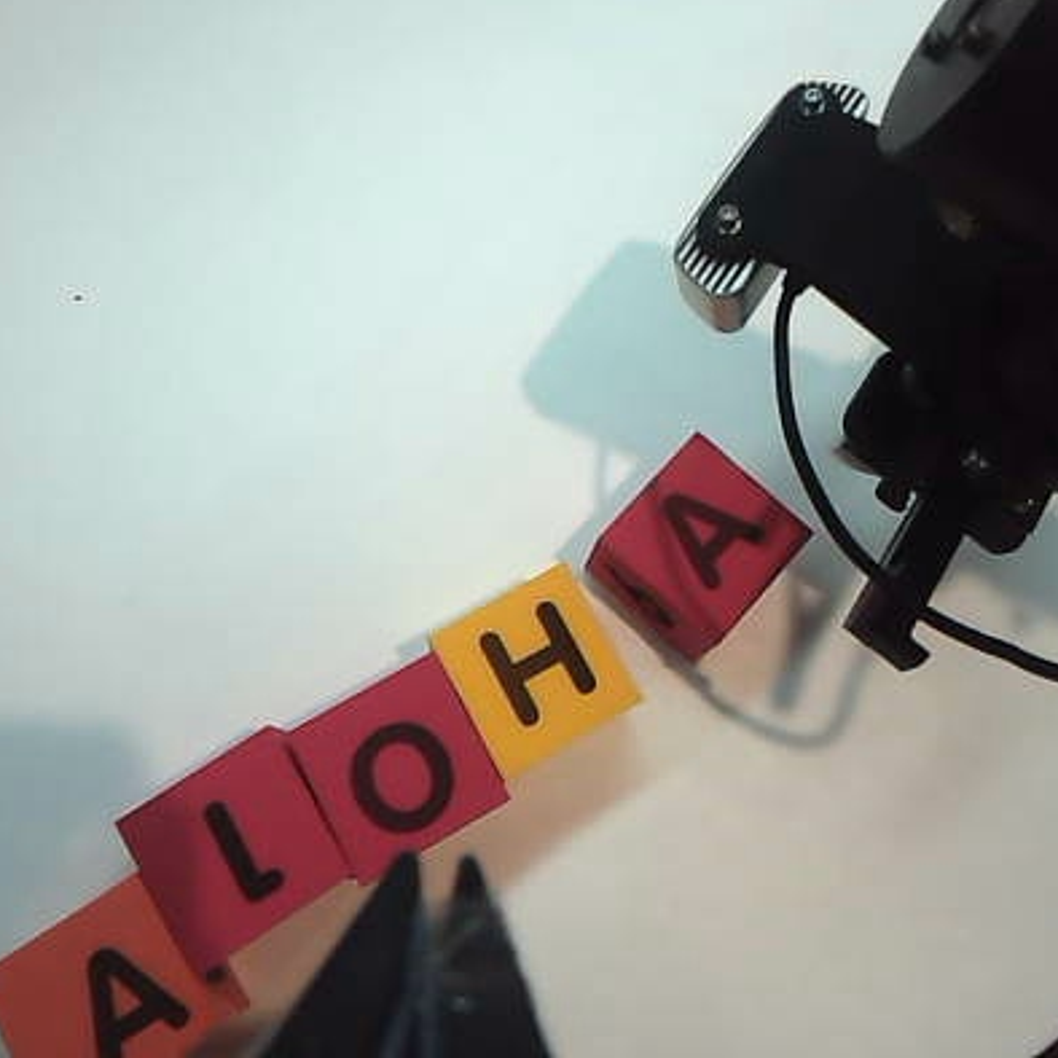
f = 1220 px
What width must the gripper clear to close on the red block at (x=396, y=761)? 5.0 centimeters
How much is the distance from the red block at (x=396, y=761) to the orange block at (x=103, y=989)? 10.1 centimeters
